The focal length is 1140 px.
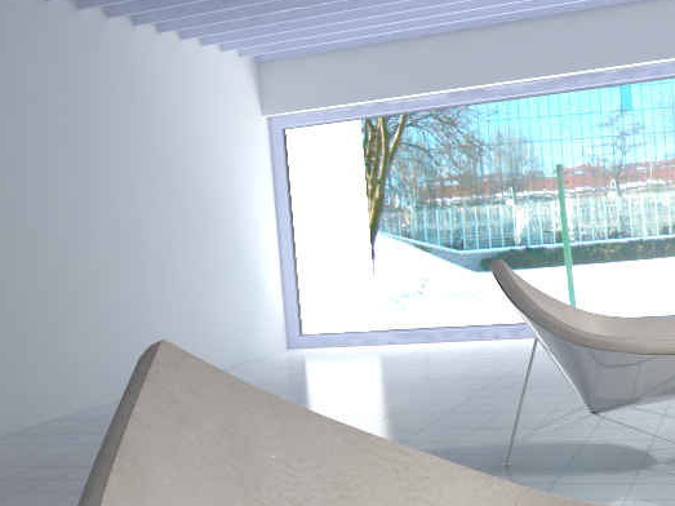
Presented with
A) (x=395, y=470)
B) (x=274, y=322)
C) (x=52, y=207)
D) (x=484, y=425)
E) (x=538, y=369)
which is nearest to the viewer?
(x=395, y=470)

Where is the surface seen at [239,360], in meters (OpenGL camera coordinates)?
(-0.77, -0.84, -8.90)

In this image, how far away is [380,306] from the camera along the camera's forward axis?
11292 mm

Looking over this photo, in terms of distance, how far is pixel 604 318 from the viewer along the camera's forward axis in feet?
14.9

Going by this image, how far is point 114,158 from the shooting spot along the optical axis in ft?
24.0

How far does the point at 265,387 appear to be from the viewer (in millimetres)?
7193

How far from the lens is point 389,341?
376 inches

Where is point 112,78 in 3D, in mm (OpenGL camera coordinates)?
(-1463, 1142, -7388)

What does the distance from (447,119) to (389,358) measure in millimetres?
3324

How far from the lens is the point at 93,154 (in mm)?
7084

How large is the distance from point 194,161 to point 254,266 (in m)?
1.26

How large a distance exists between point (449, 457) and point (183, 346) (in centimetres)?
386

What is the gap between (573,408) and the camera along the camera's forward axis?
550 centimetres

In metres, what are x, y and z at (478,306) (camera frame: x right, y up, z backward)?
(1.32, -0.51, -10.97)

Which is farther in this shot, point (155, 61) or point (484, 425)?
point (155, 61)

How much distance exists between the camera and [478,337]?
9307mm

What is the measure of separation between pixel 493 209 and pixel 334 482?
31.4 ft

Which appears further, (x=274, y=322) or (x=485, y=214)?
(x=485, y=214)

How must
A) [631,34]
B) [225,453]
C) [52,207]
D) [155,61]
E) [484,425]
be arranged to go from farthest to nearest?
[631,34] → [155,61] → [52,207] → [484,425] → [225,453]

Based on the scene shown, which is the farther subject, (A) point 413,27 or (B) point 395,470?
(A) point 413,27

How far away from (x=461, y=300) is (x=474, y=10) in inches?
127

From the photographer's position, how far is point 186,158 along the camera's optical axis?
327 inches

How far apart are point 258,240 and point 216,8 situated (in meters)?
2.46
